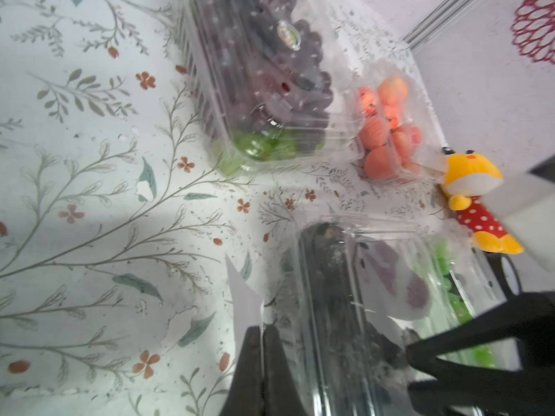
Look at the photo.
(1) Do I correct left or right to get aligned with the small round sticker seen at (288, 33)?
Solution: right
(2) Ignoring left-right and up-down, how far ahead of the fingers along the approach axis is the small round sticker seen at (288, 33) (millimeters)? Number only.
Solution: 157
